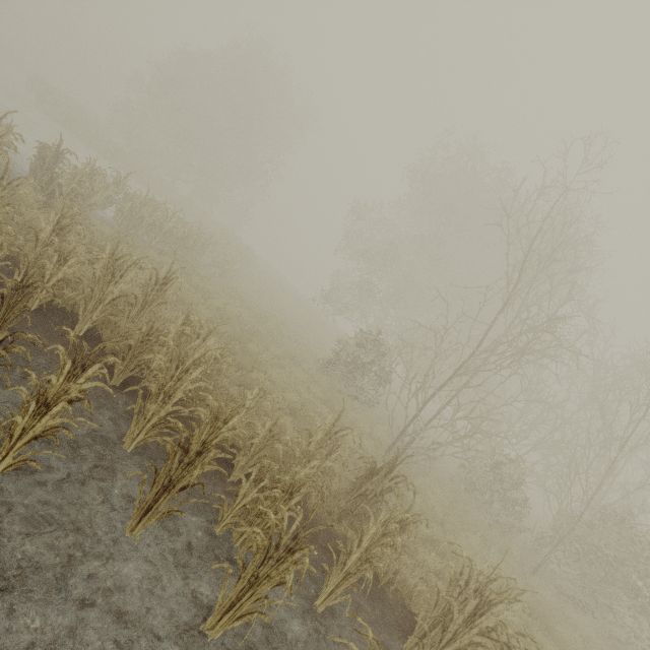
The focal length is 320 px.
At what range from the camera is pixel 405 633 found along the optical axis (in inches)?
202

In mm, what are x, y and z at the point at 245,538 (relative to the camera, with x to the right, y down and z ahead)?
(-1071, 2873, 4367)

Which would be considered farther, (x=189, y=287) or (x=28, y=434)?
(x=189, y=287)

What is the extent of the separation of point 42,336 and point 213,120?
3118cm

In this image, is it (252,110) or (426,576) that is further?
(252,110)

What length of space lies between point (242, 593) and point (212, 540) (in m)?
1.18

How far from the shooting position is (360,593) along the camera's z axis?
5.20 meters

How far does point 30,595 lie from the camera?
8.98 ft

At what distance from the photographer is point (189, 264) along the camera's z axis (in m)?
12.5

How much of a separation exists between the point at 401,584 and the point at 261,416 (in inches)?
161

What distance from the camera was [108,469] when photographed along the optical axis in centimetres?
411

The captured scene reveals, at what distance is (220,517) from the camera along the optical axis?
435 cm

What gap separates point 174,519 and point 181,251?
1216cm

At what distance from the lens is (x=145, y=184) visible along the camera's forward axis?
1129 inches

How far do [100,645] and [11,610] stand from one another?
0.76m

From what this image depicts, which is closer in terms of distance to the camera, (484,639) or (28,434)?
(28,434)

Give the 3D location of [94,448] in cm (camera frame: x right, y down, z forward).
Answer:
(-300, 161, 423)

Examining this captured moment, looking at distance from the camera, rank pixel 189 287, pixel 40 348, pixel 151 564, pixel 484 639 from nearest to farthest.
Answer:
pixel 151 564 < pixel 484 639 < pixel 40 348 < pixel 189 287

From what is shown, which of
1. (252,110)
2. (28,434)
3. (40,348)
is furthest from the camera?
(252,110)

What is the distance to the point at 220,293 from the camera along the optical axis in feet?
45.3

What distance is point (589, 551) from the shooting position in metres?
10.8

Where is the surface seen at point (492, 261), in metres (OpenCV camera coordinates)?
(12.14, -4.61, 23.61)

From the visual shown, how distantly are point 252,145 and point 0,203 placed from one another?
95.6 feet
